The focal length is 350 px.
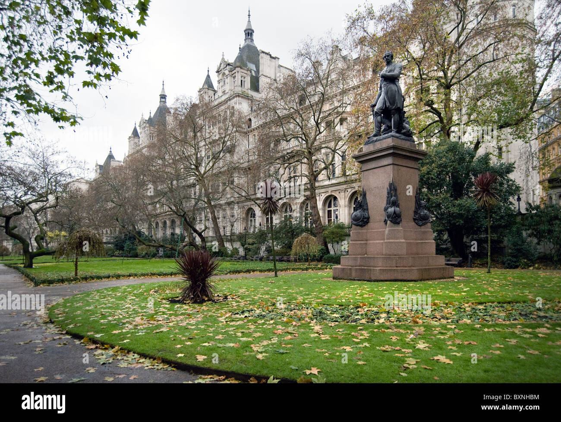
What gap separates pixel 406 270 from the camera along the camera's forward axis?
1131 cm

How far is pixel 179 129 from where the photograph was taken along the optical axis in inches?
1474

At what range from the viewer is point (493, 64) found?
2500cm

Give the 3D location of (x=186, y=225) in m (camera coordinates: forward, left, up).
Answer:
(51.31, 13.69, -2.13)

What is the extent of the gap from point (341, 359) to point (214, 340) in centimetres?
218

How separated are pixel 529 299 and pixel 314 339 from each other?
579cm

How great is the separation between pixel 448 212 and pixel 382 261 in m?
14.5

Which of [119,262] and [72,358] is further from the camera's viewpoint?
[119,262]

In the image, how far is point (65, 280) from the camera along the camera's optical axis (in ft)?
57.3

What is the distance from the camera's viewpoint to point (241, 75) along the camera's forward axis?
59219 mm

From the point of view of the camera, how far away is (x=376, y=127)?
13633mm

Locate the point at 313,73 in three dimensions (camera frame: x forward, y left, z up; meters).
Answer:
(29.61, -2.80, 11.53)

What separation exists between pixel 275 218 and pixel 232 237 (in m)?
6.85

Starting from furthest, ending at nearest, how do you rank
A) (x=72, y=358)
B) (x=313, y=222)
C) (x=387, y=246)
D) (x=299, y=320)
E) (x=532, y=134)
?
(x=313, y=222)
(x=532, y=134)
(x=387, y=246)
(x=299, y=320)
(x=72, y=358)

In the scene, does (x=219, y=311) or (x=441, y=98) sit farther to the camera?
(x=441, y=98)

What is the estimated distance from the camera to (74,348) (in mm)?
5973

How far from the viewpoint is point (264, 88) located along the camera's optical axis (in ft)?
114

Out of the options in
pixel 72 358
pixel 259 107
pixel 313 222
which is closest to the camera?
pixel 72 358

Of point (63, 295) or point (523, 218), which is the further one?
point (523, 218)

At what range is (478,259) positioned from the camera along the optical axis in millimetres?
24312

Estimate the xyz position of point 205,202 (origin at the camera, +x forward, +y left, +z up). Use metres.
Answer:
(38.47, 8.20, 0.94)

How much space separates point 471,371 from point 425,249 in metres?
8.90

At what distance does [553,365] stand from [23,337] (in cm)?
871
